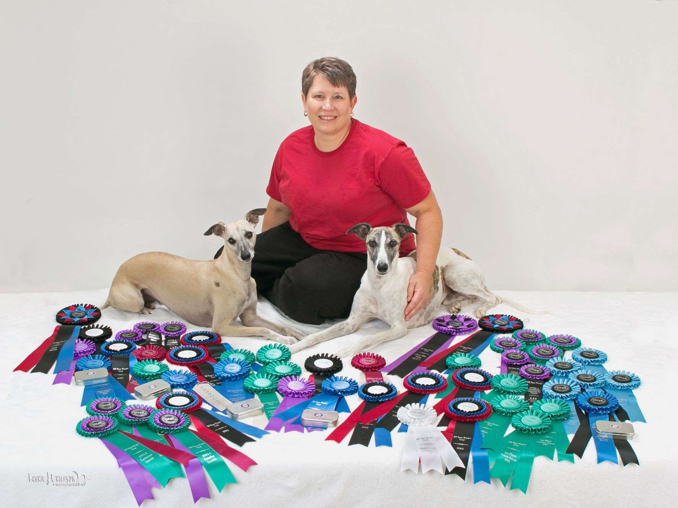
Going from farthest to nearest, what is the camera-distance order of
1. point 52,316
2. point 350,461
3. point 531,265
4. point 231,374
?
point 531,265
point 52,316
point 231,374
point 350,461

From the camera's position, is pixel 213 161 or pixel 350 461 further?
pixel 213 161

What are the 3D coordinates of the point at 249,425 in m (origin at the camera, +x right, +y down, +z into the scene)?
(-0.31, 0.59, 2.36)

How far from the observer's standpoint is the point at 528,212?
4.16 m

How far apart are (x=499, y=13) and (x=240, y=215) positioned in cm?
191

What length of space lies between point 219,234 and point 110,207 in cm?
127

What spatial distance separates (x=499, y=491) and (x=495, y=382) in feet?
2.06

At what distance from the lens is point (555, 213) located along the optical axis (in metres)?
4.15

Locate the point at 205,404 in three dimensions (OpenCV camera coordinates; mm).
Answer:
(-488, 548, 2510)

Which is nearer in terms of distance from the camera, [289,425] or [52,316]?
[289,425]

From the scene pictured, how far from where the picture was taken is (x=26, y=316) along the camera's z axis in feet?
11.8

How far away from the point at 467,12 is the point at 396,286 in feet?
5.65

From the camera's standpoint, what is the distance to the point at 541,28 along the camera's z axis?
12.7ft

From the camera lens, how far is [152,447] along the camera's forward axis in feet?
7.15

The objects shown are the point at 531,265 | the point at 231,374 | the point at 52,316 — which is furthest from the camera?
the point at 531,265

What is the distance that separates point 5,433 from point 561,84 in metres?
3.30

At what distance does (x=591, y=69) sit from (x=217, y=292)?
2.45 meters

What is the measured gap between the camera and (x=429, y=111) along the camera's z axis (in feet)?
13.2

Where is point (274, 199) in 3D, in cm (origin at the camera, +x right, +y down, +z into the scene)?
(-35, -30, 375)

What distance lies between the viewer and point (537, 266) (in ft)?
14.0

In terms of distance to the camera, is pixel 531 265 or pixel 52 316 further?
pixel 531 265

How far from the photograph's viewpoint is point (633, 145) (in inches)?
158

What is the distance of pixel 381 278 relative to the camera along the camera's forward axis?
317cm
